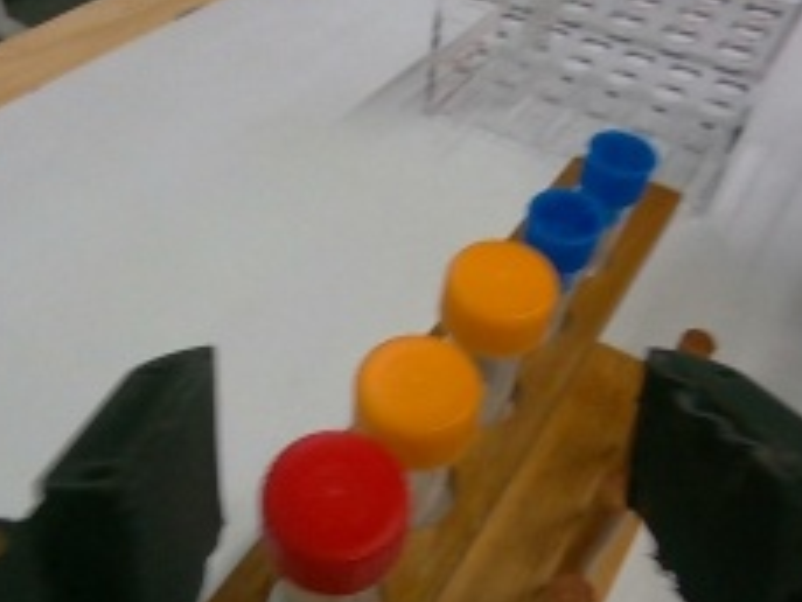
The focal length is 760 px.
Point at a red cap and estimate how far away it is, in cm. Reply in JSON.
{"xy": [334, 481], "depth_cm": 10.4}
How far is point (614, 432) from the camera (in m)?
0.26
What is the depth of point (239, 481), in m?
0.26
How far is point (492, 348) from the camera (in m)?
0.14
